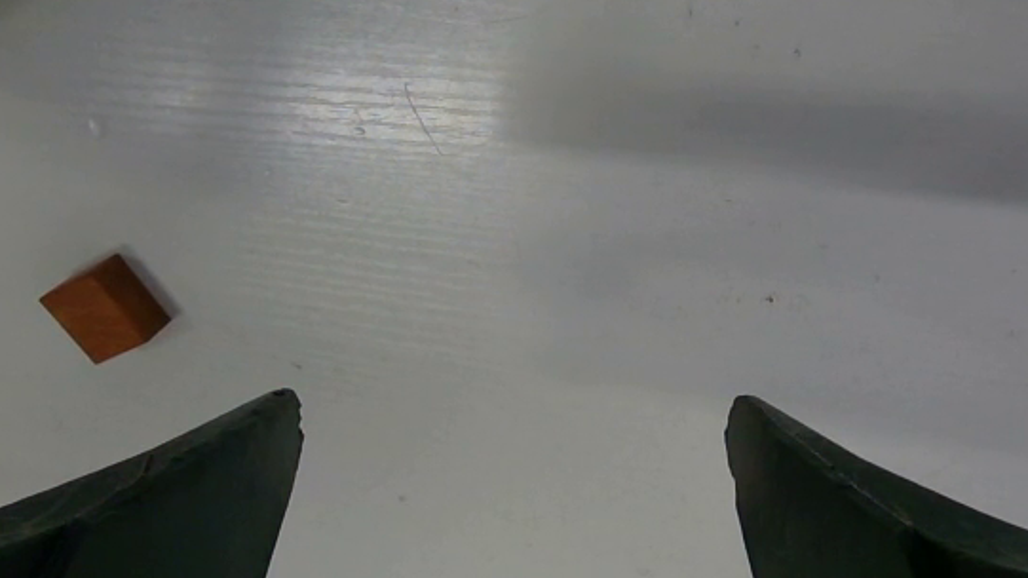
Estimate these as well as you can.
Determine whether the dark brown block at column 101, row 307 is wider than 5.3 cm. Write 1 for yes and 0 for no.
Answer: 0
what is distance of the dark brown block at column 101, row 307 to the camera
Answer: About 253 mm.
